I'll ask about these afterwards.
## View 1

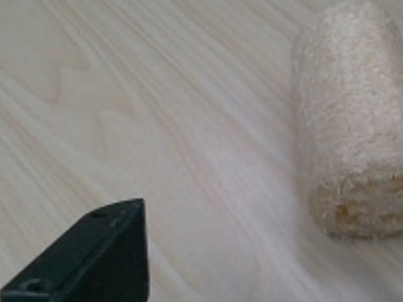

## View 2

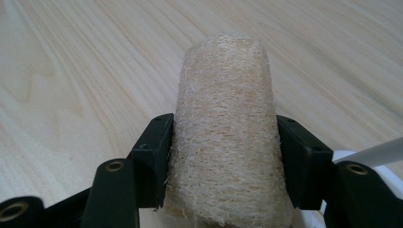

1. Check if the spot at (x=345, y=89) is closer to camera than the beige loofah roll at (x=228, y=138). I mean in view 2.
No.
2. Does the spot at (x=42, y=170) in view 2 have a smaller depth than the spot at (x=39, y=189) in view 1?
Yes.
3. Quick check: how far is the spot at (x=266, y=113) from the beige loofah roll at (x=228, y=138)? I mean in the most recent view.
21mm.
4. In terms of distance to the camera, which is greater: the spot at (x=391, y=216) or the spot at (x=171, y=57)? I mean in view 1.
The spot at (x=171, y=57).
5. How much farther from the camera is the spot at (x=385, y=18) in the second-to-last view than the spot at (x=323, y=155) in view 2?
102mm.
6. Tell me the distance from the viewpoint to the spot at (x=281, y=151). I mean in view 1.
194mm.
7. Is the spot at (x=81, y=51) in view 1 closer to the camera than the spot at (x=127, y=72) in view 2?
No.
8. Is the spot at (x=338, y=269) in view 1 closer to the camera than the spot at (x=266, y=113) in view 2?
No.
